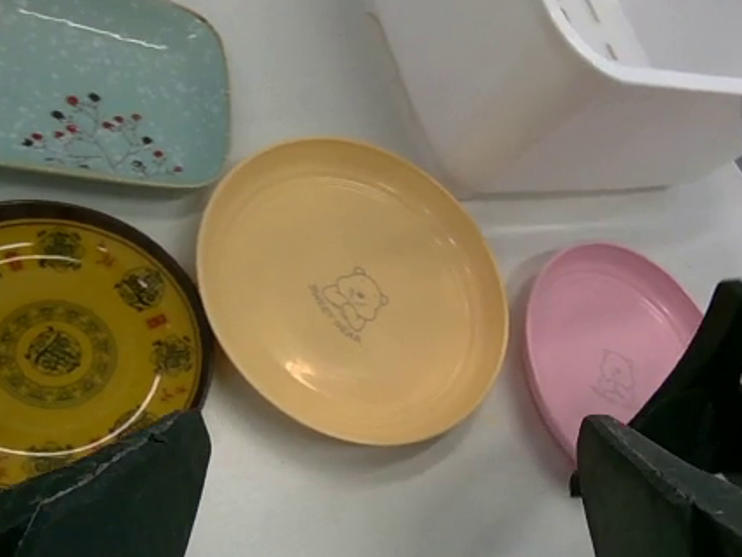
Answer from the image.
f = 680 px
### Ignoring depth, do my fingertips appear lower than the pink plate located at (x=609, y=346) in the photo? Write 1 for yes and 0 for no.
1

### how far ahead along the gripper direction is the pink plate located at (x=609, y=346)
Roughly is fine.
approximately 0.25 m

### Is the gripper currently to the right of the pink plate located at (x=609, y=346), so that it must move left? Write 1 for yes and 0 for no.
0

